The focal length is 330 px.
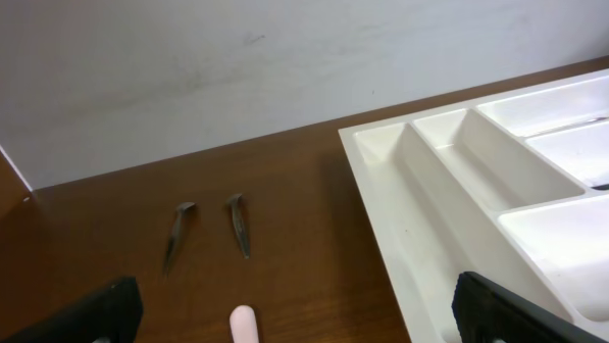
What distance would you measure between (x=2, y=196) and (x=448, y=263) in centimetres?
74.4

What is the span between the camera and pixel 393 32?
0.558 meters

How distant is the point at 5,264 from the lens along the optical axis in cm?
44.3

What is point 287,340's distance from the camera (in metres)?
0.262

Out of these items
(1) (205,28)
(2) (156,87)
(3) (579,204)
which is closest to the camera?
(3) (579,204)

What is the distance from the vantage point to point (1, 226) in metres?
0.545

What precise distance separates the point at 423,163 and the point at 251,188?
0.767 feet

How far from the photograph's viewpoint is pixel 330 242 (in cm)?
34.7

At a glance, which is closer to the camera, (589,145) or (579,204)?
(579,204)

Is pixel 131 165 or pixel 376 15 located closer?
pixel 376 15

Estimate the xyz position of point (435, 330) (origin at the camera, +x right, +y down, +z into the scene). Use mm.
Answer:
(78, 95, 197)

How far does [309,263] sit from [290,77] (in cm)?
36.1

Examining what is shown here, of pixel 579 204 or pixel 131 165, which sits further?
pixel 131 165

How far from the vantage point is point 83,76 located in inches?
21.83

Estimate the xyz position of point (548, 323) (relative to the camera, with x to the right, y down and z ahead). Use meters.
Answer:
(0.047, 0.029, 0.064)

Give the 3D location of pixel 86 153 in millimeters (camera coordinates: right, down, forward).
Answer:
(-415, -34, 619)

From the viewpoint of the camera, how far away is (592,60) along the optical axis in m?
0.599

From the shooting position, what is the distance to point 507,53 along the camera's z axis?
0.587 meters

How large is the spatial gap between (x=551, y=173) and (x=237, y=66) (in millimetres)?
466

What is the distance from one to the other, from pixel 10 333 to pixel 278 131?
1.504 ft

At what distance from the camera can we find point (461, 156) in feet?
1.385

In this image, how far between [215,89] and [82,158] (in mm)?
298

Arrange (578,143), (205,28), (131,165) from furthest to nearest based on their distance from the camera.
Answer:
(131,165)
(205,28)
(578,143)
